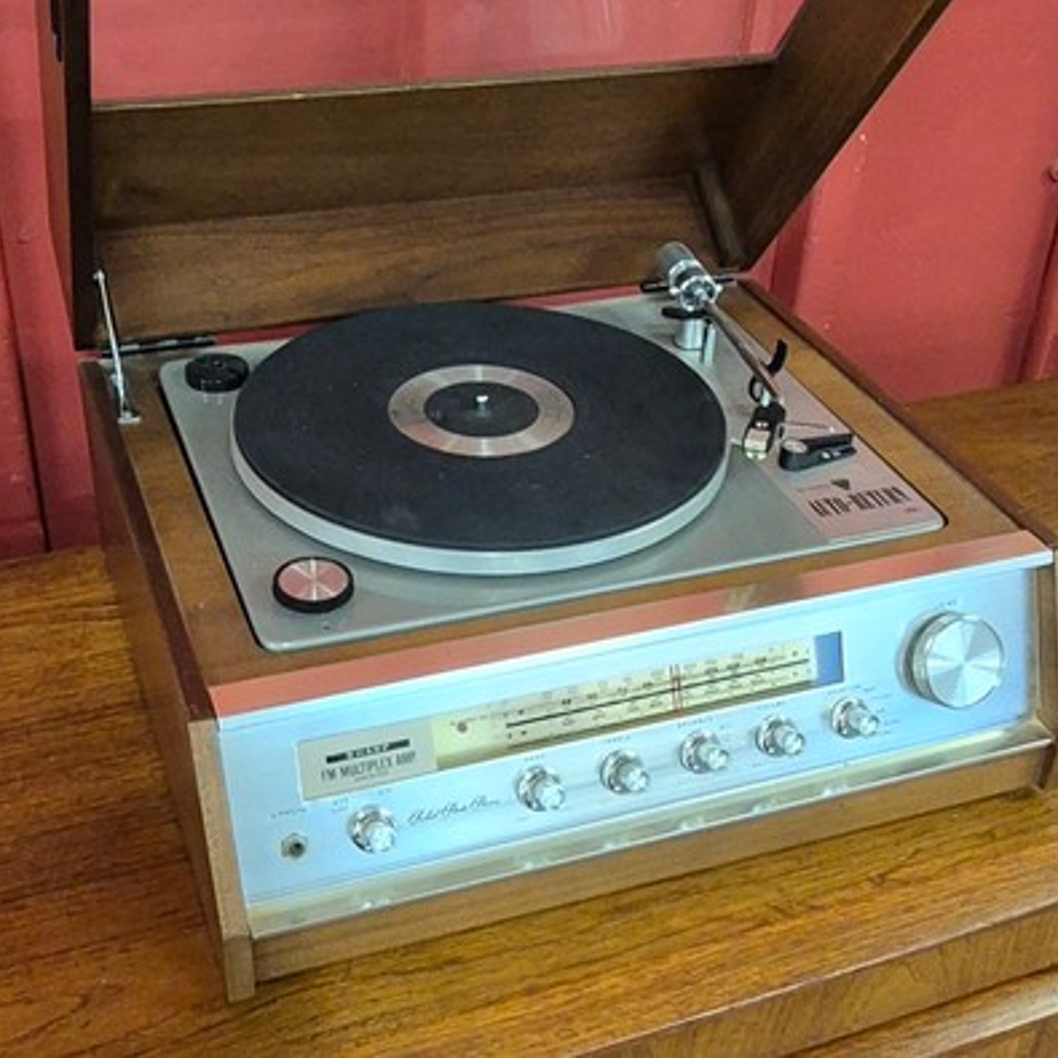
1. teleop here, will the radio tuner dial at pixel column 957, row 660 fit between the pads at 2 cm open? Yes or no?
No.
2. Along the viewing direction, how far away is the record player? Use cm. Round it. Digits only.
109
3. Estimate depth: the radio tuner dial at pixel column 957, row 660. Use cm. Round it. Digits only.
102
